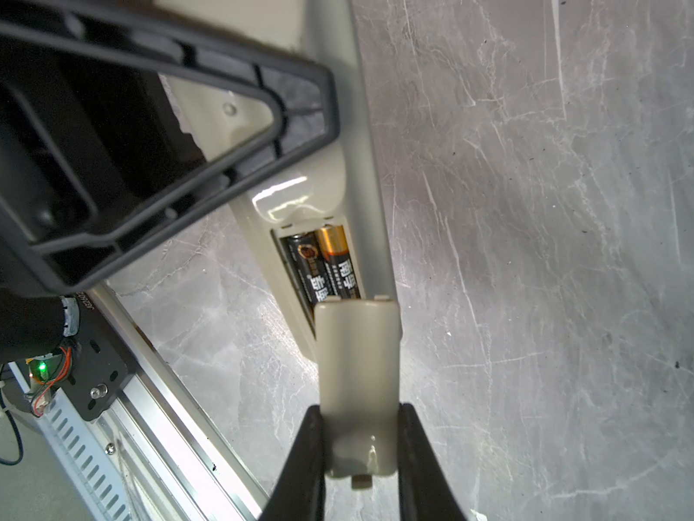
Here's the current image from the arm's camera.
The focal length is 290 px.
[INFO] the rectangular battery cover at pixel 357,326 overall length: 5.0 centimeters
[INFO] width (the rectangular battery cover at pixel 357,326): 2.3 centimeters
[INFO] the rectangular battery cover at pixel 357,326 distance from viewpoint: 8.2 centimeters
